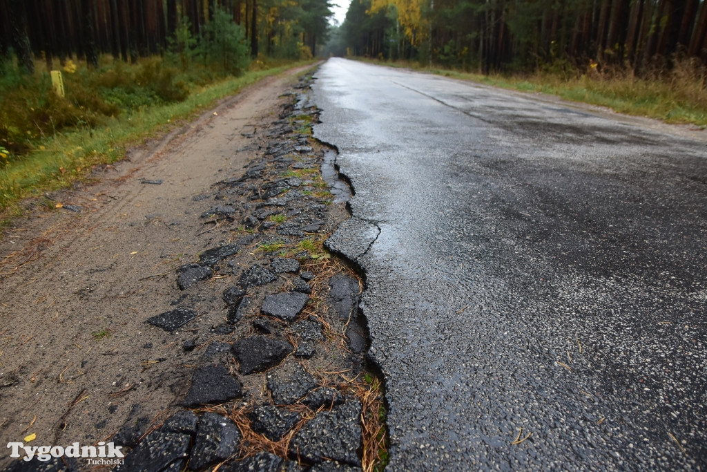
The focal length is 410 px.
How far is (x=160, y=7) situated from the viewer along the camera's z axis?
67.3 ft

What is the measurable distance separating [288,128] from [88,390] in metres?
5.13

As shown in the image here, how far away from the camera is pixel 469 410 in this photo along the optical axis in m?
1.38

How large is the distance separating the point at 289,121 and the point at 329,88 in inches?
180

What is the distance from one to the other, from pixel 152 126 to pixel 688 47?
485 inches

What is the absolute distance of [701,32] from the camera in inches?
378

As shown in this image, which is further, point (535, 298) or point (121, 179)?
point (121, 179)

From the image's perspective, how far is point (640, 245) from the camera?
246 cm

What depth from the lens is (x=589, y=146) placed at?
4805mm

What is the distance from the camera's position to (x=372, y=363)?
5.41 feet

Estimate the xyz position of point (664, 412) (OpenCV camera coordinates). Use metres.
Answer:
(1.02, 0.58, 1.36)

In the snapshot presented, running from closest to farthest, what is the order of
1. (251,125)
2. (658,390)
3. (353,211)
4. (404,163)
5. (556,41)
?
(658,390)
(353,211)
(404,163)
(251,125)
(556,41)

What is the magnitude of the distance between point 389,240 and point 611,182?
2.22 meters

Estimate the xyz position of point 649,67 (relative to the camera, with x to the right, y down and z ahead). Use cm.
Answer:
(776, -442, 1088)

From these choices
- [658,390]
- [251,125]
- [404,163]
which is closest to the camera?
[658,390]

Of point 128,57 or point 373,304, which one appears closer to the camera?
point 373,304

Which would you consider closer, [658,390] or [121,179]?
[658,390]

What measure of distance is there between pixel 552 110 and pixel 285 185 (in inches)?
243

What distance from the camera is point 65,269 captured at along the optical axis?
2643 mm

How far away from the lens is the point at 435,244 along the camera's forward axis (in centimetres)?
255

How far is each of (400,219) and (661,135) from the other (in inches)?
186

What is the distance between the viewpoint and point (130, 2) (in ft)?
61.2

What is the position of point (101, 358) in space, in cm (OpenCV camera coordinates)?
(-111, 54, 182)
